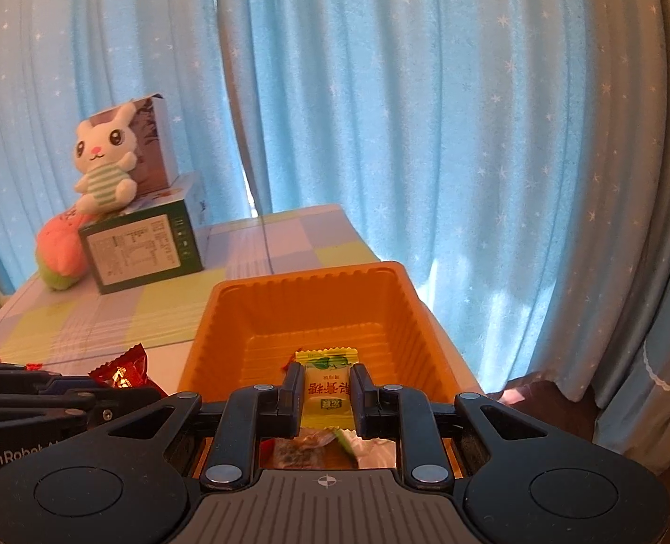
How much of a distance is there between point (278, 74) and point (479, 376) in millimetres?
1049

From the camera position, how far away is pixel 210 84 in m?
0.647

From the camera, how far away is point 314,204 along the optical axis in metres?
0.856

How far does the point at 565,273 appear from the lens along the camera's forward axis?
35.49 inches

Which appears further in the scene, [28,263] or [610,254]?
[28,263]

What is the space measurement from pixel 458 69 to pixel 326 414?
798mm

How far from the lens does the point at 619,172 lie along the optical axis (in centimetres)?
71.2

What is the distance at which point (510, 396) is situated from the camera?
113.6cm

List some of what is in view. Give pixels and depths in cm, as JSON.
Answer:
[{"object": "yellow candy", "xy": [327, 386], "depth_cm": 13.3}, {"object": "pink plush", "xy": [61, 250], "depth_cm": 51.6}]

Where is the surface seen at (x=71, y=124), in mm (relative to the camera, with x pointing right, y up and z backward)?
(-722, 419, -714)

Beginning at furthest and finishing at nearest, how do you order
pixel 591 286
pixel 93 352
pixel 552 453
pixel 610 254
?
pixel 591 286 > pixel 610 254 > pixel 93 352 > pixel 552 453

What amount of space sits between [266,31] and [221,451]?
0.845 meters

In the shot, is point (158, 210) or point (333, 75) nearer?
point (158, 210)

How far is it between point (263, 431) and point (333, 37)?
770 millimetres

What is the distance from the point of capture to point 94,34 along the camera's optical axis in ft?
2.016

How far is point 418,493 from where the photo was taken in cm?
5.2

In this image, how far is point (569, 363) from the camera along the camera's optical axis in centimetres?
104.6

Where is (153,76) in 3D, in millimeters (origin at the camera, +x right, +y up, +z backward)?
(-448, 497, -701)
